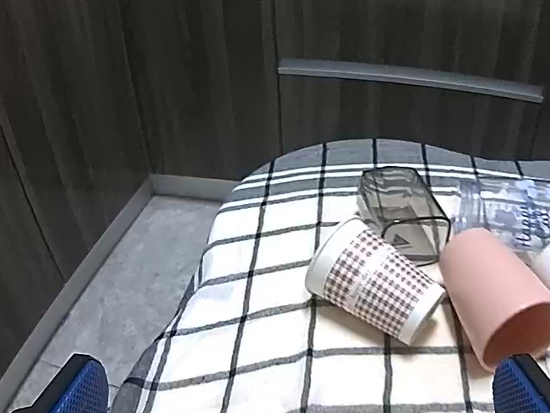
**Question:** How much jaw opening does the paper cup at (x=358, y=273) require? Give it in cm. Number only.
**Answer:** 5.8

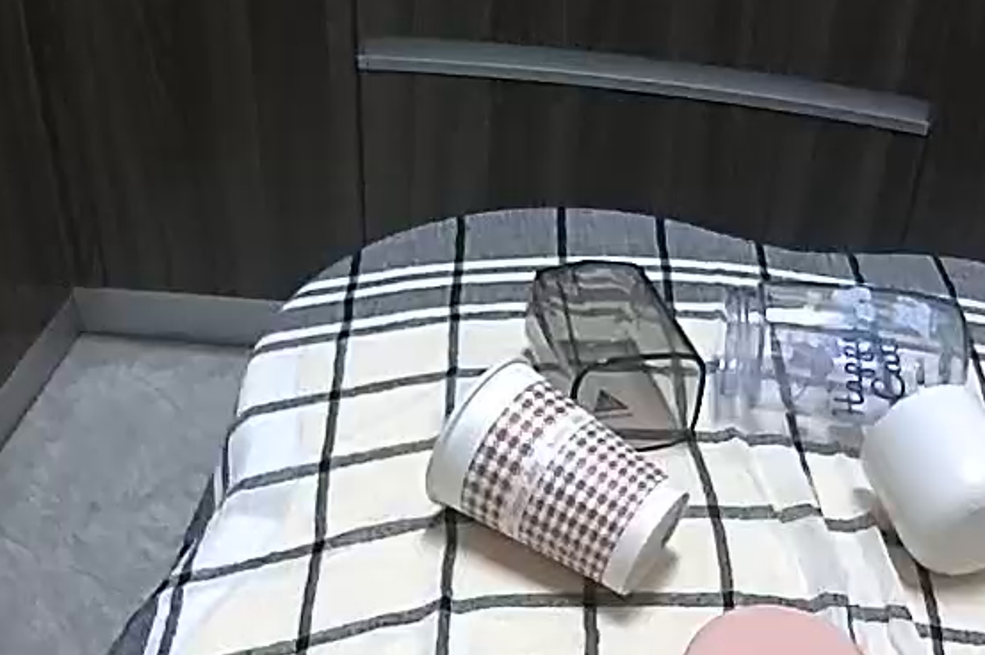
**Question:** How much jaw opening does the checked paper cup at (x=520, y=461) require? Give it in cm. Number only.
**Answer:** 5.8

